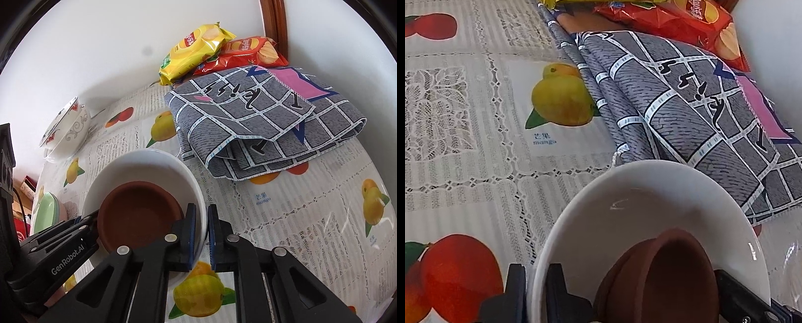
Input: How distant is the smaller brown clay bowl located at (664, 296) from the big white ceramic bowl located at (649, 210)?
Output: around 1.6 inches
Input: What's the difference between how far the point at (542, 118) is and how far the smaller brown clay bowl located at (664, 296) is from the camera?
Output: around 3.5 inches
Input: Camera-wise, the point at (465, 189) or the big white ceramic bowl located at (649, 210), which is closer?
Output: the big white ceramic bowl located at (649, 210)
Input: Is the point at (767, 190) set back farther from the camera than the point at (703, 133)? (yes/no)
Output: yes
